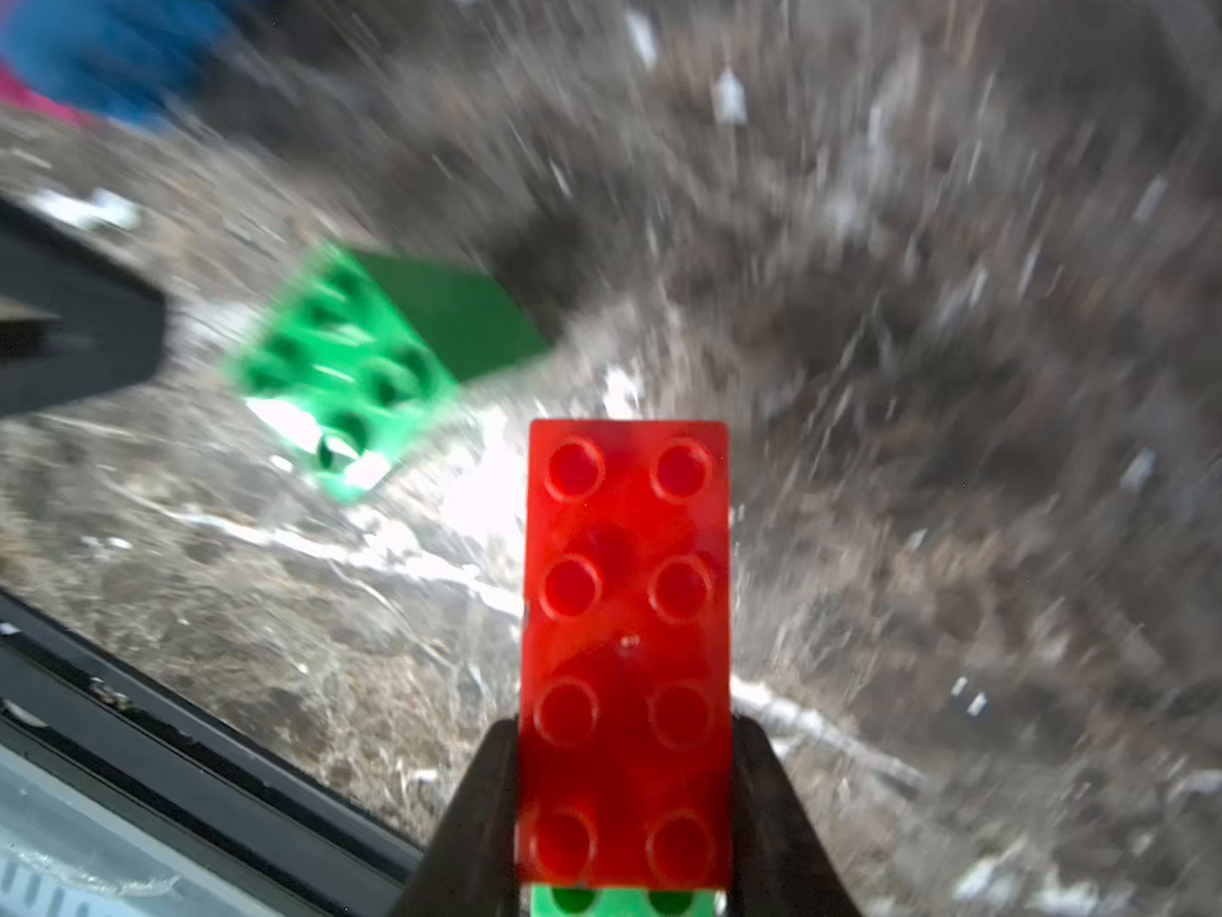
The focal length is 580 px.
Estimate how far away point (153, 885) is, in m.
0.22
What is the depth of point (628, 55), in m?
0.15
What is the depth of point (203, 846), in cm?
21.9
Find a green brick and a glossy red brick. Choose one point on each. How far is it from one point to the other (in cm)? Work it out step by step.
Green brick: at (387, 332), depth ≈ 9.9 cm
Glossy red brick: at (626, 645), depth ≈ 8.1 cm
Difference in the image plane ≈ 5.9 cm
Depth difference = 9.9 - 8.1 = 1.8 cm
Straight-line distance = sqrt(difference in the image plane^2 + depth difference^2) = sqrt(5.9^2 + 1.8^2) = 6.2 cm
